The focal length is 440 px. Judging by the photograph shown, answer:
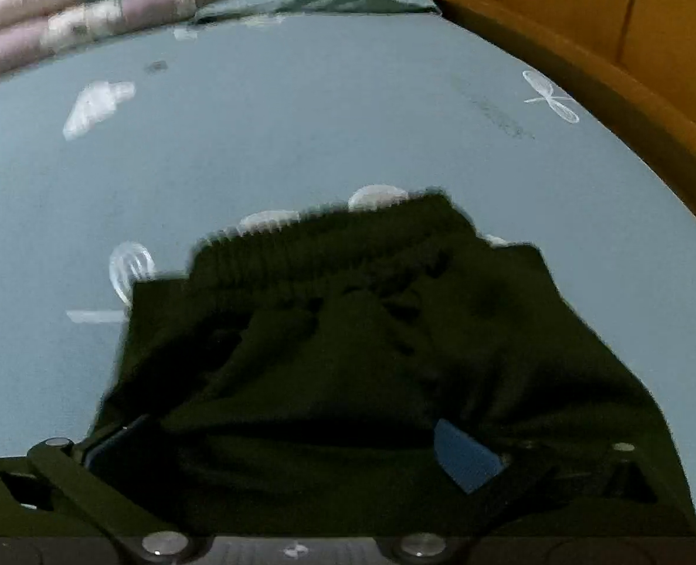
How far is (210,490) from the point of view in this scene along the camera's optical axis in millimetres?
126

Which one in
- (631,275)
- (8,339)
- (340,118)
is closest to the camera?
(8,339)

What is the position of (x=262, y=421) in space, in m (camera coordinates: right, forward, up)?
(-0.026, 0.127, -0.042)

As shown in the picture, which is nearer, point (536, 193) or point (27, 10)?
point (536, 193)

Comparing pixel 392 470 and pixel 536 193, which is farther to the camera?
pixel 536 193

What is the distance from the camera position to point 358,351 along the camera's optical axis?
0.14 metres

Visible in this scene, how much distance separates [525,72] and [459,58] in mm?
84

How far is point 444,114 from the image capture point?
0.36 m

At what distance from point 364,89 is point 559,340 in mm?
337

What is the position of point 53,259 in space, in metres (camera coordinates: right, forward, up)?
(-0.181, 0.228, 0.018)

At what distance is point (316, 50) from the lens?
48.3 centimetres

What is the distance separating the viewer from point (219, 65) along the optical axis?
44.9 centimetres

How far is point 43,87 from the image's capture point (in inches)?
18.52

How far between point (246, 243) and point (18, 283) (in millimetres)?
169

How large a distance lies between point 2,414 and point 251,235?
0.500 feet

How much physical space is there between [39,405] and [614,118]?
1.748 ft

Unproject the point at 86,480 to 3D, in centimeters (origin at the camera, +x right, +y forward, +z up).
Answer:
(-5.0, 6.7, -3.8)

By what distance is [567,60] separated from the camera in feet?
1.36

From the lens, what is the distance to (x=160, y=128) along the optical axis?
0.34m

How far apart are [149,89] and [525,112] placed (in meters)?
0.39

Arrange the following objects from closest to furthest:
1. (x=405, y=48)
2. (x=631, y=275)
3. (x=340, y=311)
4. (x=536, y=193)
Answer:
(x=340, y=311) → (x=631, y=275) → (x=536, y=193) → (x=405, y=48)

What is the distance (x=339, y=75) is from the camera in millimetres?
422

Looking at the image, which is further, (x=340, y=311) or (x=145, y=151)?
(x=145, y=151)
